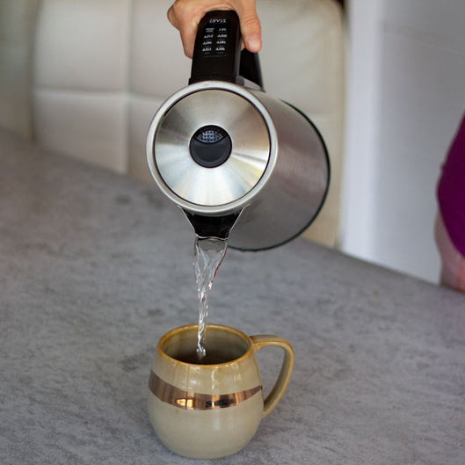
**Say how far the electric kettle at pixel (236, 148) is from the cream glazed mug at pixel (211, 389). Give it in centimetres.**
Estimated: 21.5 centimeters.

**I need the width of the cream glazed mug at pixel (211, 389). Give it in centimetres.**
Somewhere near 12.1 centimeters.

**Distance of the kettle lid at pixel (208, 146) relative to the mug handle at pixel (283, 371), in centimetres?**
Somewhere around 24.6 centimeters.

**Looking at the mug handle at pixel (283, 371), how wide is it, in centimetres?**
The mug handle at pixel (283, 371): about 3.8 centimeters.

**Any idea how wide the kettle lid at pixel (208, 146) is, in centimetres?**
Looks like 11.4 centimeters.

